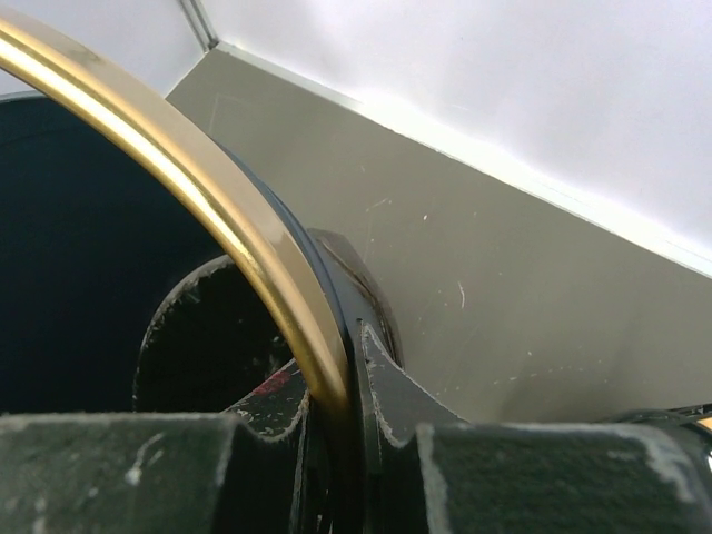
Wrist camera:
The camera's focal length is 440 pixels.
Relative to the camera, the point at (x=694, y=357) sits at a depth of 57 cm.
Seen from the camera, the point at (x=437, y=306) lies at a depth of 63 cm.
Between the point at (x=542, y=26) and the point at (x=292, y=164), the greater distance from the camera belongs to the point at (x=292, y=164).
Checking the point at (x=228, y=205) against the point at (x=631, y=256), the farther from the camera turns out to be the point at (x=631, y=256).
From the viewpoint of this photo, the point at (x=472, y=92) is 62 cm away.
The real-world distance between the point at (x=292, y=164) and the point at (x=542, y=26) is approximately 42 cm.
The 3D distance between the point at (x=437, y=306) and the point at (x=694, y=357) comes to 34 cm.
